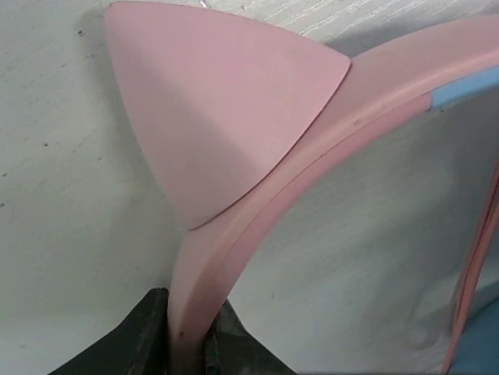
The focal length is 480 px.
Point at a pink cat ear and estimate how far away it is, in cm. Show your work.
Pixel: (222, 89)
Edge pixels: (129, 3), (282, 156)
Span in the image = √((282 − 129)² + (156 − 3)²) = 216 px
True span ≈ 4.7 cm
Depth = focal length × true span / span in the image = 480 × 4.7 / 216 = 10.4 cm
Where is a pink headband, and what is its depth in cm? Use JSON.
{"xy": [246, 108], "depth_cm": 9.7}
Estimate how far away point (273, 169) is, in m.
0.096
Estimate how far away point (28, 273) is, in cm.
13.8
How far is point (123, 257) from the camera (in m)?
0.141
